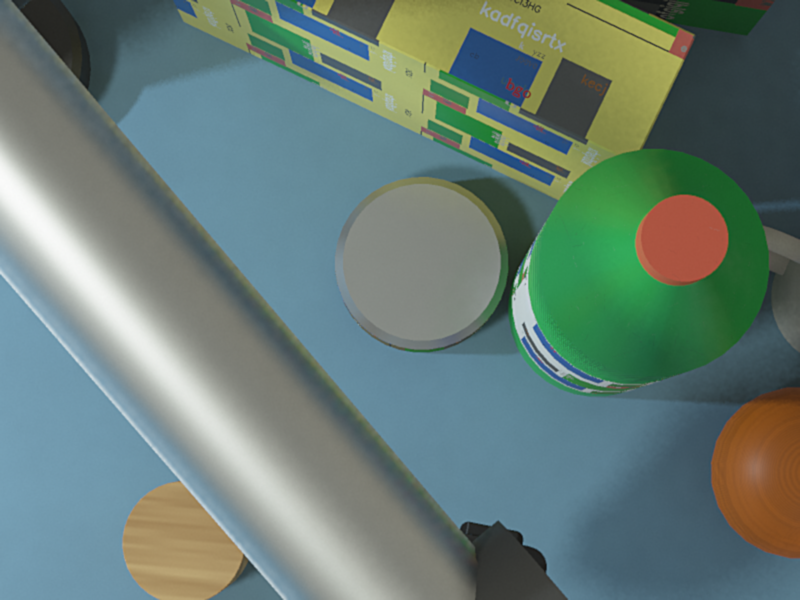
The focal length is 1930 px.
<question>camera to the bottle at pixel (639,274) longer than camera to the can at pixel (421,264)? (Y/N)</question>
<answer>N</answer>
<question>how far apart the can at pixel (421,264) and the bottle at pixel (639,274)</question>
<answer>Approximately 26.3 centimeters.</answer>
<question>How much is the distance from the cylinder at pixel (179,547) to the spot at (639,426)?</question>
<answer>Somewhere around 23.7 centimeters.</answer>
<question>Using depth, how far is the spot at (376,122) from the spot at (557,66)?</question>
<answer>Looks like 19.2 centimeters.</answer>
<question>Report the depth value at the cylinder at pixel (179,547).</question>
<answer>Its depth is about 91.7 centimeters.</answer>
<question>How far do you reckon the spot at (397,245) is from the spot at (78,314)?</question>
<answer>Straight line: 41.8 centimeters.</answer>
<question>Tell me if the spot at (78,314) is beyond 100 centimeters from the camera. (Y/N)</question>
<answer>N</answer>
